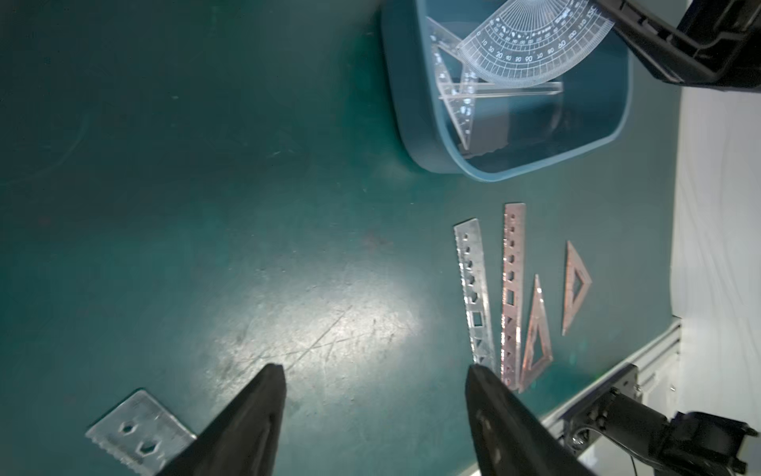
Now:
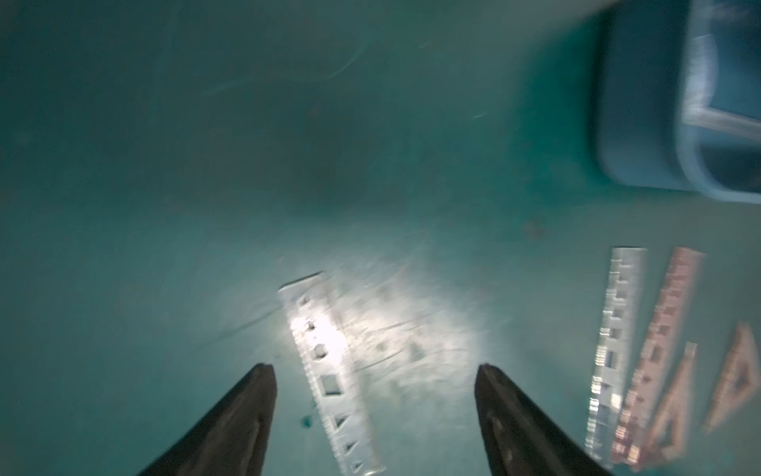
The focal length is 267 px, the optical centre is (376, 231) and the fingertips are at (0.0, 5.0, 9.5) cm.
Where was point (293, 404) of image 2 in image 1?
out of view
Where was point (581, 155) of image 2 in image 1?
[398, 154]
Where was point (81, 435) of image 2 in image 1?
out of view
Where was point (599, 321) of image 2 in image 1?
[461, 291]
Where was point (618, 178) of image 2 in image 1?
[429, 170]
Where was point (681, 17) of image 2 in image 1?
[414, 21]
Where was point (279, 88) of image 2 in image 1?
out of view
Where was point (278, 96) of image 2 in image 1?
out of view
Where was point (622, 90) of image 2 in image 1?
[403, 94]
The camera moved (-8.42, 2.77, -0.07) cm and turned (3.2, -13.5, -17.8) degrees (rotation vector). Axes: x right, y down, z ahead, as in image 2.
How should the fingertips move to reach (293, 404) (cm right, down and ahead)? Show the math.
Match in image 1: out of view, so can't triangulate
Estimated depth ≈ 19.4 cm
Right of the camera ≈ -6.1 cm
Down from the camera ≈ 11.8 cm
Offset = (right, down, depth) - fingertips = (-6.1, 11.8, 19.4) - (0.0, 5.0, 9.5) = (-6.1, 6.8, 9.9) cm
Would the fingertips close on that exact spot? no
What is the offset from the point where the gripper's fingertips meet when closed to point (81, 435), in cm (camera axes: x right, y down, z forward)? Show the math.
Match in image 1: out of view, so can't triangulate
Estimated depth ≈ 16.9 cm
Right of the camera ≈ -18.8 cm
Down from the camera ≈ 12.2 cm
Offset = (right, down, depth) - fingertips = (-18.8, 12.2, 16.9) - (0.0, 5.0, 9.5) = (-18.8, 7.2, 7.4) cm
Would the fingertips close on that exact spot? no
